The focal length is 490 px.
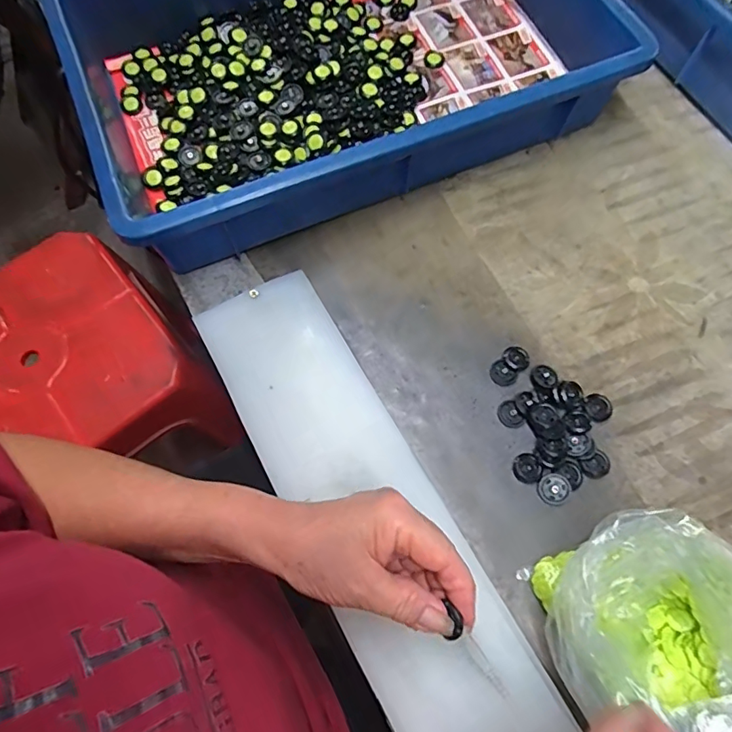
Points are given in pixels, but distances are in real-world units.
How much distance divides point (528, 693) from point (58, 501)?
28.6cm

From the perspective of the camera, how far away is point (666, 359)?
36.9 centimetres

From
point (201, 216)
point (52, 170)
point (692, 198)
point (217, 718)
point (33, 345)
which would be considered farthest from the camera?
point (52, 170)

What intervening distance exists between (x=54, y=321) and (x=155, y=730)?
506mm

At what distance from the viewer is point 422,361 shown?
1.228 feet

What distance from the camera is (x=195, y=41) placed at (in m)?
0.457

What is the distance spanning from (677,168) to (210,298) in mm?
414

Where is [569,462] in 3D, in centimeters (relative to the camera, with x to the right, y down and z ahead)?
(14.0, 6.6, 34.0)

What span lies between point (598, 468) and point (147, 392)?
0.454m

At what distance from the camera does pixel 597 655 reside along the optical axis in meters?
0.269

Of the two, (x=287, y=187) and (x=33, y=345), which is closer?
(x=287, y=187)

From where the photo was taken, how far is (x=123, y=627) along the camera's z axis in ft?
0.687

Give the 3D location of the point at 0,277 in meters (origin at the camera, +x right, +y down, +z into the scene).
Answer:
(-0.443, -0.107, 0.599)

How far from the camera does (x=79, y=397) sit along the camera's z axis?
21.66 inches

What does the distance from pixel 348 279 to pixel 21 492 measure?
0.843 ft

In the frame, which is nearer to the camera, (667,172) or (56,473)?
(56,473)

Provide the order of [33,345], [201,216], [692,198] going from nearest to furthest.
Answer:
[201,216]
[692,198]
[33,345]

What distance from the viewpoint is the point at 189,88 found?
0.448 metres

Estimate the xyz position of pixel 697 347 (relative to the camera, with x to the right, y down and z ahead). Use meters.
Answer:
(0.249, -0.014, 0.371)

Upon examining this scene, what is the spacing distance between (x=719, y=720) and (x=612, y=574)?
0.087 meters

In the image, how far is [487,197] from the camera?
42.7 centimetres

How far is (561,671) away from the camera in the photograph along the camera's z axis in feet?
0.904
